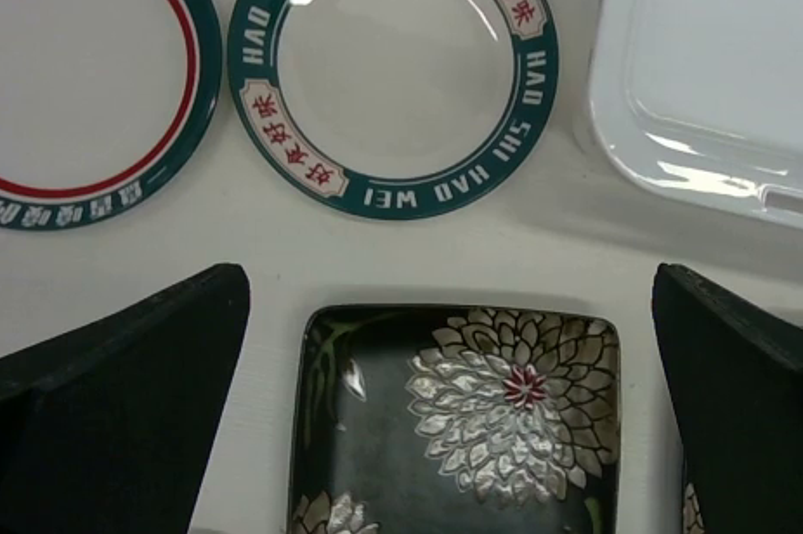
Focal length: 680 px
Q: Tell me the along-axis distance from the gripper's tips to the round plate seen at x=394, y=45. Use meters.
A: 0.261 m
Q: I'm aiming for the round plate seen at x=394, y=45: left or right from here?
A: Left
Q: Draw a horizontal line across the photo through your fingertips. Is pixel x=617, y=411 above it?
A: No
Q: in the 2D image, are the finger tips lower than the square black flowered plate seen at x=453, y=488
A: No
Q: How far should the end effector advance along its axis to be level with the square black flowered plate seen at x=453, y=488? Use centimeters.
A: 4.1 cm
